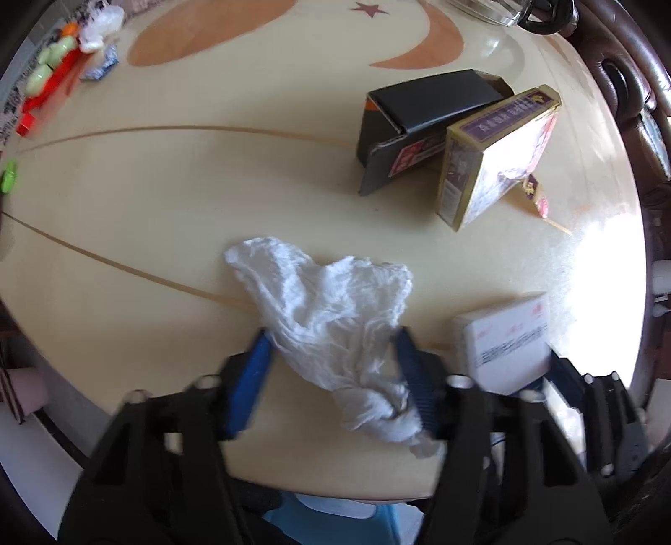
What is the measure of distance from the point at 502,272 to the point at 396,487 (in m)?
0.161

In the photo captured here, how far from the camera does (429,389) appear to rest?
7.2cm

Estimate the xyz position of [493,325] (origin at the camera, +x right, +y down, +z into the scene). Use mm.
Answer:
(81, 28, 112)

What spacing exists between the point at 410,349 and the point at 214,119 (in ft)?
0.593

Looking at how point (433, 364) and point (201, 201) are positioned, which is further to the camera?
point (201, 201)

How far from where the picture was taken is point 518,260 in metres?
0.143

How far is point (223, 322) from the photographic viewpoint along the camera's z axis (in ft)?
0.429

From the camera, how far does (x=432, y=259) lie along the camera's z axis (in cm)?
13.9

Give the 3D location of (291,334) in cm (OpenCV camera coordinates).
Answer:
(-1.9, 2.7, 10.7)

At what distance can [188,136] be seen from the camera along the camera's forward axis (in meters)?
0.139

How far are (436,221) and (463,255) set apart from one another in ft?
0.086

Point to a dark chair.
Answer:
(628, 84)

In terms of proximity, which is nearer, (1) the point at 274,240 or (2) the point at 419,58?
(1) the point at 274,240

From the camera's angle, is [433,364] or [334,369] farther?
[334,369]

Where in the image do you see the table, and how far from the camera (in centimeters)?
[167, 201], 13.5 centimeters

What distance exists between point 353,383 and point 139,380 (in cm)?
14.2

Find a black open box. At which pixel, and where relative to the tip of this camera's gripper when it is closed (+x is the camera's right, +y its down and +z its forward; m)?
(420, 122), offset (0.032, -0.091, -0.048)

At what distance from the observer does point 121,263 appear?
130 mm

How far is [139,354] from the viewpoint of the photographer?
12.5 centimetres

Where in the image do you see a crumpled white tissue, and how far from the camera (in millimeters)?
[336,319], 111 millimeters

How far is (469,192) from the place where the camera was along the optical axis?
9.8 centimetres
